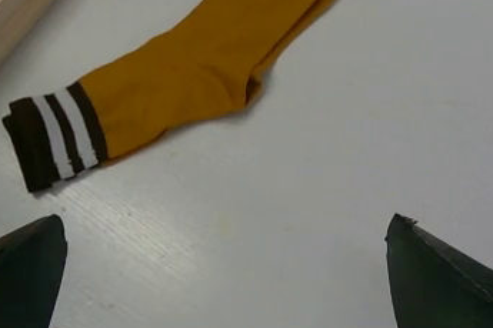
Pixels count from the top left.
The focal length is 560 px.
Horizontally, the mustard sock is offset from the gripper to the left.
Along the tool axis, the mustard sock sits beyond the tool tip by 256 millimeters.
